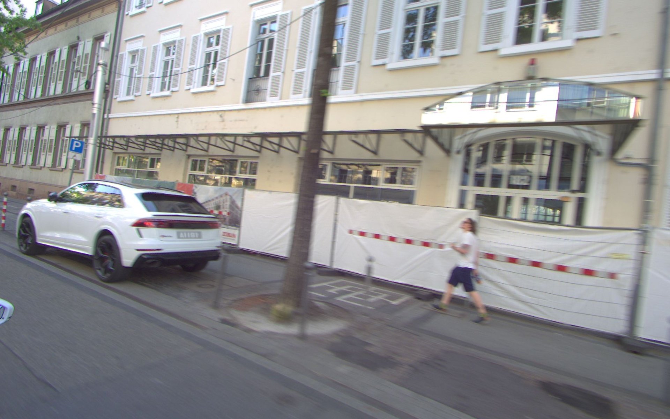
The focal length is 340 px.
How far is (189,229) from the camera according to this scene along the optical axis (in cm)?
631

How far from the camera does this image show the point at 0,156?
79.8ft

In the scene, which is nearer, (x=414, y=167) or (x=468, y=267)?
(x=468, y=267)

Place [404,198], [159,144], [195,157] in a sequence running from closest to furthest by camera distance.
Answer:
[159,144], [195,157], [404,198]

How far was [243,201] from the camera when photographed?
35.1 feet

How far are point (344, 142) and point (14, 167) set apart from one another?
82.6 feet

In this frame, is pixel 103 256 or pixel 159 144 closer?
pixel 103 256

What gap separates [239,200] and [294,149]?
92.5 inches

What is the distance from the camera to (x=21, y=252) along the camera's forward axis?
7.25m

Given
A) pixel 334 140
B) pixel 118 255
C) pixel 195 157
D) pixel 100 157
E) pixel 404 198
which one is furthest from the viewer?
pixel 404 198

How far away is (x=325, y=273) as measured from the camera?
29.0ft

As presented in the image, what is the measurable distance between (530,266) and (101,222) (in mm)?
7801

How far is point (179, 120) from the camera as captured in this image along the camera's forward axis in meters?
14.1

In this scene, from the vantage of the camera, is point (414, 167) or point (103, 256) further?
point (414, 167)

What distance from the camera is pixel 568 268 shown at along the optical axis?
6215 mm

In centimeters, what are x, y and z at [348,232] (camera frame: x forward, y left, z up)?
(876, -29, -32)

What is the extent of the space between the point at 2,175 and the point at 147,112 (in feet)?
56.3

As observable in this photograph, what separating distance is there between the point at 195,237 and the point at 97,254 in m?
1.65

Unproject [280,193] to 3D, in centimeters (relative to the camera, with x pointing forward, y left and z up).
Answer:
(1003, 164, 70)

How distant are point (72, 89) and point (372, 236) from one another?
20355 mm

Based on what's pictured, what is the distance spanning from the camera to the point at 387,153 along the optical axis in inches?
363

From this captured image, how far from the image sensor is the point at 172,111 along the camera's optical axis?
14.2 m

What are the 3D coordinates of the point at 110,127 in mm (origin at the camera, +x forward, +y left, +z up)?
(16803, 11029, 4297)
